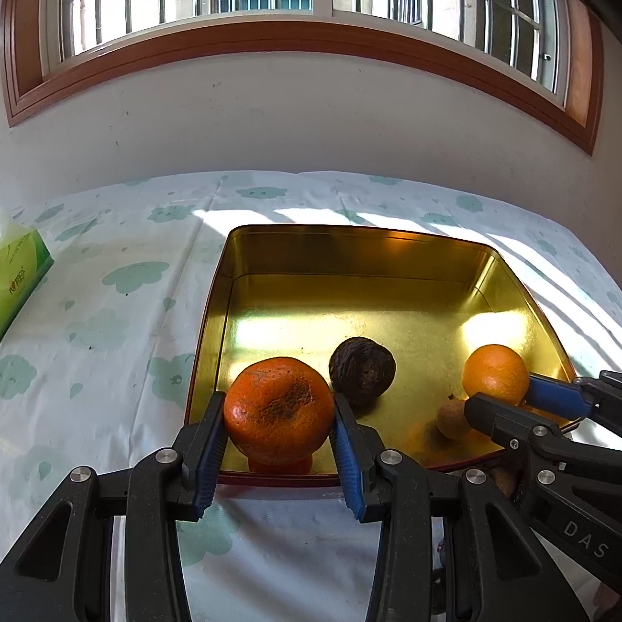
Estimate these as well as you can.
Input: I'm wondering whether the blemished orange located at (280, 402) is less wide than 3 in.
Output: Yep
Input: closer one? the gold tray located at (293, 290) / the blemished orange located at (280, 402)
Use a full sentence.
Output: Between the blemished orange located at (280, 402) and the gold tray located at (293, 290), the nearer to the camera turns out to be the blemished orange.
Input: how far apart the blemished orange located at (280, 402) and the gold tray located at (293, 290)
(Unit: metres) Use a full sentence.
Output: Going straight from the blemished orange located at (280, 402) to the gold tray located at (293, 290) covers 0.148 m.
